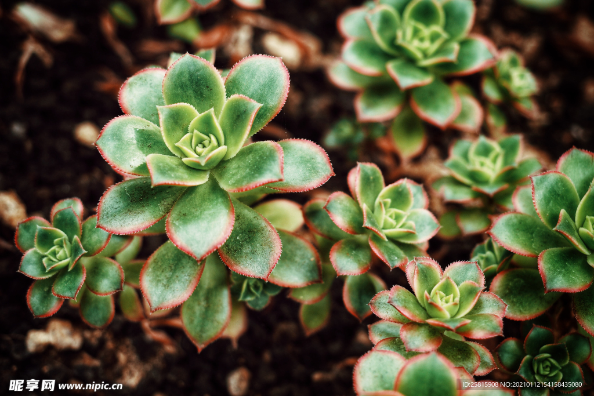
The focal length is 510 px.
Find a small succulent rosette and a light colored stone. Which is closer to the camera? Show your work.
Small succulent rosette: pixel (370, 229), depth ≈ 17.8 cm
Light colored stone: pixel (54, 337), depth ≈ 20.8 cm
Depths: 17.8 < 20.8
Closer: small succulent rosette
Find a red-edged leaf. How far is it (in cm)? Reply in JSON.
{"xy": [208, 305], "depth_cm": 18.6}
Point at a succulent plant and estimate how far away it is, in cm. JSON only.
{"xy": [207, 182], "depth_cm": 17.2}
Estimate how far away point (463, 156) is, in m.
0.23
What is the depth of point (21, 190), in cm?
23.2
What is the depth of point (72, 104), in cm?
25.9
